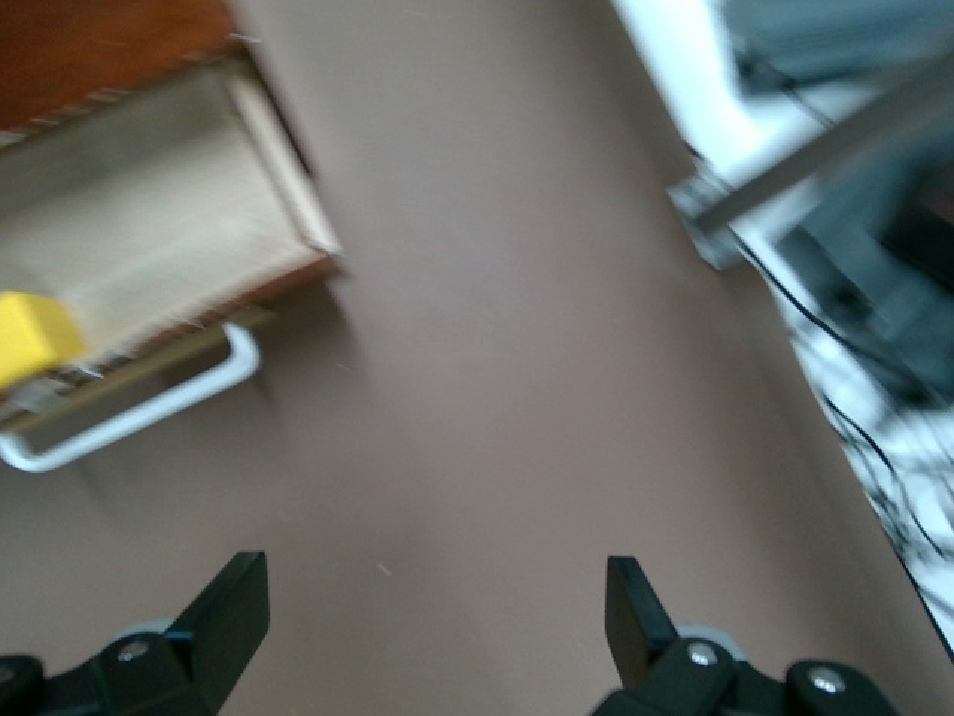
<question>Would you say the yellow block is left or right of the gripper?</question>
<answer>left</answer>
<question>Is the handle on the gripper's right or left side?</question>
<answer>left</answer>
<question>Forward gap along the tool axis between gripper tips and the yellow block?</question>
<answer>20.4 centimeters</answer>
